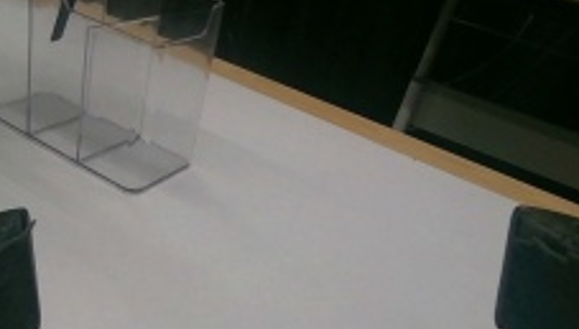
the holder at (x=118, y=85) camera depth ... 275 mm.
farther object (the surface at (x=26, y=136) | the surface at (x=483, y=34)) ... The surface at (x=483, y=34).
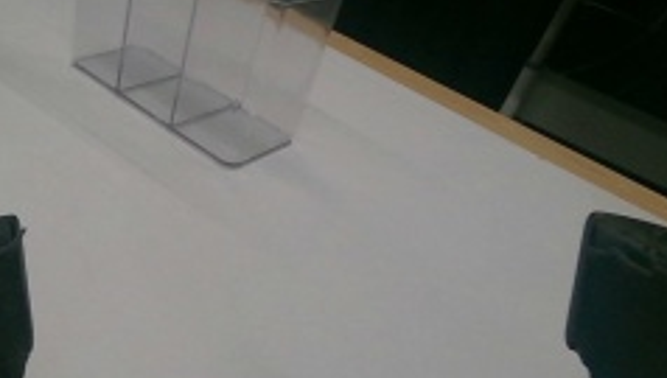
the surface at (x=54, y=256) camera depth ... 213 mm.
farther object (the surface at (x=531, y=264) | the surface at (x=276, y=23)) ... The surface at (x=531, y=264).
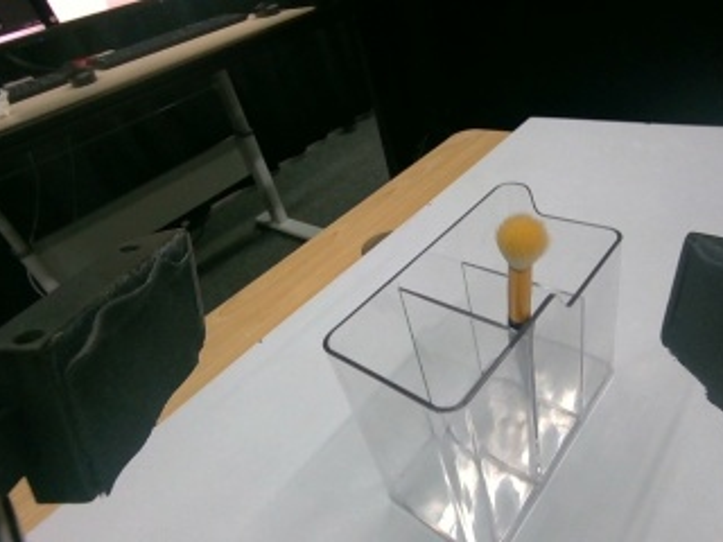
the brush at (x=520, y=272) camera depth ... 134 mm.
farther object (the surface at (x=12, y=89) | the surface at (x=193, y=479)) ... The surface at (x=12, y=89).
